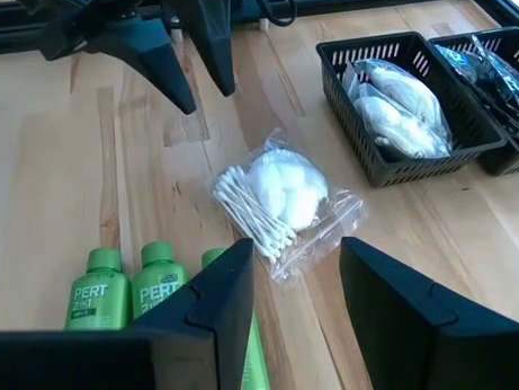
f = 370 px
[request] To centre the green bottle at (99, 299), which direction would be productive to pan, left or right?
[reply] left
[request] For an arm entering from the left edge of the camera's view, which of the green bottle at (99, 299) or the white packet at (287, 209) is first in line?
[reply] the green bottle
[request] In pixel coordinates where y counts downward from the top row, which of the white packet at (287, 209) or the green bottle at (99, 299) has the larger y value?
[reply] the green bottle
